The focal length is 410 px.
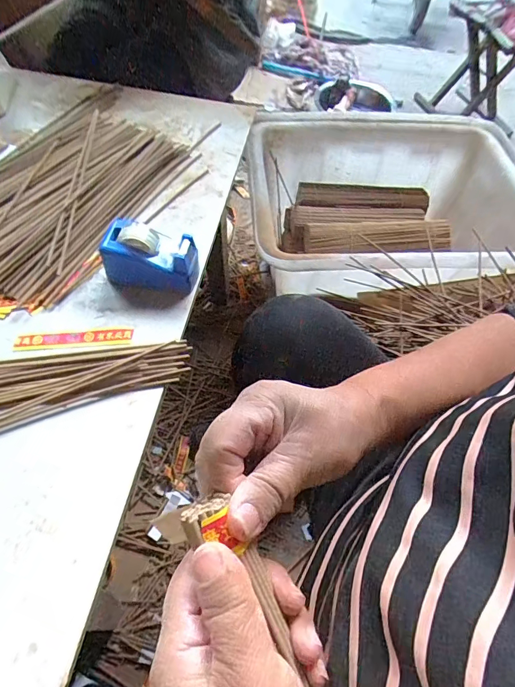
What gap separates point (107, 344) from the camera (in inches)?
16.73

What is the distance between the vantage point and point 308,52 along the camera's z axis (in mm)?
1721

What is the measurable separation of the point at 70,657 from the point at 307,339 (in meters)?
0.339

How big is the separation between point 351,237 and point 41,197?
594mm

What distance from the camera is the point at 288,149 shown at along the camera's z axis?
0.939 metres

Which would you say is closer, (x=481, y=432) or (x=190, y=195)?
(x=481, y=432)

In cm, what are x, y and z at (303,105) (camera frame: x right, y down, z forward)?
(16.9, -86.6, 149.4)

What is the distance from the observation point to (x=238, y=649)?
15.1cm

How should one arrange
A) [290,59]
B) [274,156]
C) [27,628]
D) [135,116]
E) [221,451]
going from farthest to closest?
[290,59] → [274,156] → [135,116] → [27,628] → [221,451]

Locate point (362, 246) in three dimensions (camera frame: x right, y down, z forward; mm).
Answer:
(223, -205, 871)

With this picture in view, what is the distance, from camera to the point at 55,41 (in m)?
0.827

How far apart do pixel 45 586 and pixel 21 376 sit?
0.611 ft

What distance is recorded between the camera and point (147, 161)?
1.876 feet

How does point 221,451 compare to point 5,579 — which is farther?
point 5,579

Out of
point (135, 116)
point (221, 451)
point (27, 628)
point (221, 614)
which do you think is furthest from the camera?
point (135, 116)

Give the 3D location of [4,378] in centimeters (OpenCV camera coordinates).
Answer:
(-24.3, 3.4, 39.4)

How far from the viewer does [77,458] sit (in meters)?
0.363

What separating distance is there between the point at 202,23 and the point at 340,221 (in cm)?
44.9

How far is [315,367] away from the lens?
18.50 inches

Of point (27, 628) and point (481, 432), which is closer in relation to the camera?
point (481, 432)

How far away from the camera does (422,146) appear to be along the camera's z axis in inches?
36.37

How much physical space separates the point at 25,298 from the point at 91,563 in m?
0.282

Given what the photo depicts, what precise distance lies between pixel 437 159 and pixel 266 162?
1.304 ft
